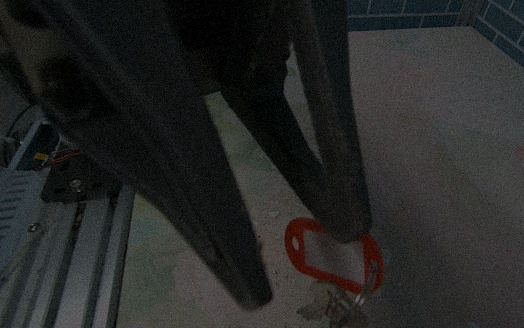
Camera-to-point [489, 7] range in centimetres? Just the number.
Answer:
60.1
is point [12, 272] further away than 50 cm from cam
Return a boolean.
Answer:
false
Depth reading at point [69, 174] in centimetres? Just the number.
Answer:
37.9
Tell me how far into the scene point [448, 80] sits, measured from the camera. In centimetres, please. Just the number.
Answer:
49.2
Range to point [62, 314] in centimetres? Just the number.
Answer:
28.6
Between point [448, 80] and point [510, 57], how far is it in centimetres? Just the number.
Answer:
23.5
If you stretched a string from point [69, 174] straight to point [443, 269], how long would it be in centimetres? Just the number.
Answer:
42.4
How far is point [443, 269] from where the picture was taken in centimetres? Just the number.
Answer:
26.4
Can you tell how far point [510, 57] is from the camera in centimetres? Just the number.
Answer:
56.1
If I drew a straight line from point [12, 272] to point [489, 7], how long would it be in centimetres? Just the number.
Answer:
92.9
